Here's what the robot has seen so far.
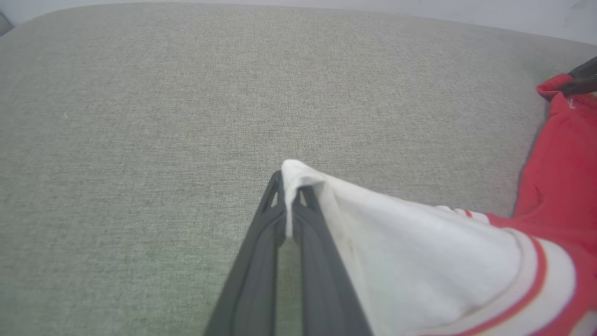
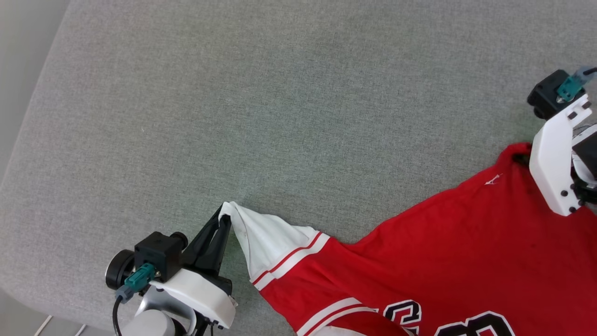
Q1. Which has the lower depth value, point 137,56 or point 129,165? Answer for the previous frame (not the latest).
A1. That's point 129,165.

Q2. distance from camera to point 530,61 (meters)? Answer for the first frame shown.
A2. Around 0.278 m.

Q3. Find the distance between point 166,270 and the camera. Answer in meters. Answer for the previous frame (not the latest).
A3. Depth: 0.115 m.

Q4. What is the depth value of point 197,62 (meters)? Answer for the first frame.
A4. Depth: 0.212 m.

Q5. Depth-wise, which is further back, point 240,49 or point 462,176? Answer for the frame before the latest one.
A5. That's point 240,49.

